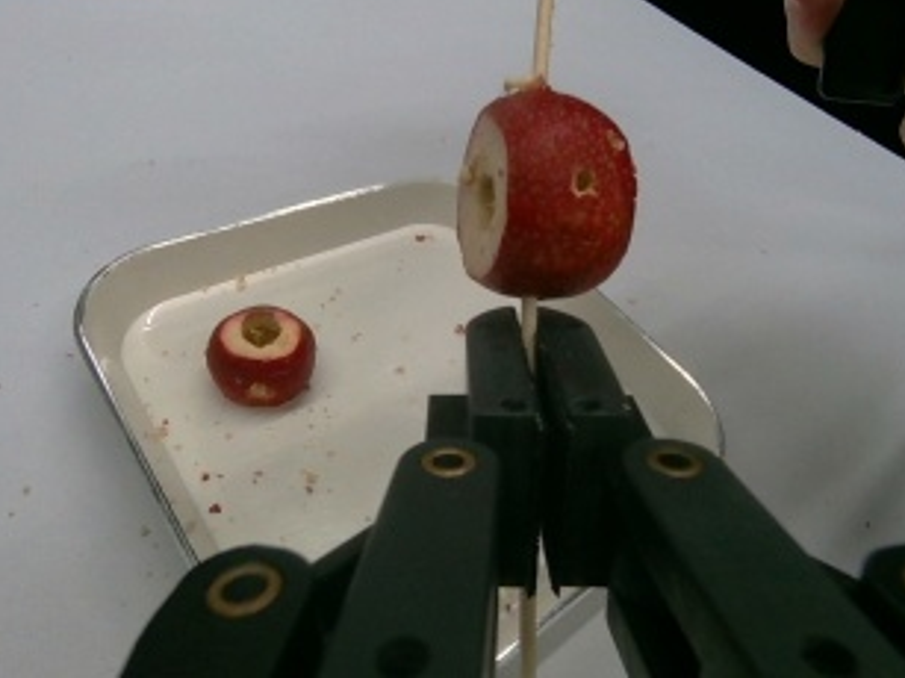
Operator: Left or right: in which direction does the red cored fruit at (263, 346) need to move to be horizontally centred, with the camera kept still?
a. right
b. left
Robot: a
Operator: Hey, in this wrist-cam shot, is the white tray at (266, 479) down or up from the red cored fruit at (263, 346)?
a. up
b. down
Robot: b
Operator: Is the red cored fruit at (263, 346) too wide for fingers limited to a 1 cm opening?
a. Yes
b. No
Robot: a
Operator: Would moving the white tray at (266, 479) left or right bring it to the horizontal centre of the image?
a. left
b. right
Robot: b
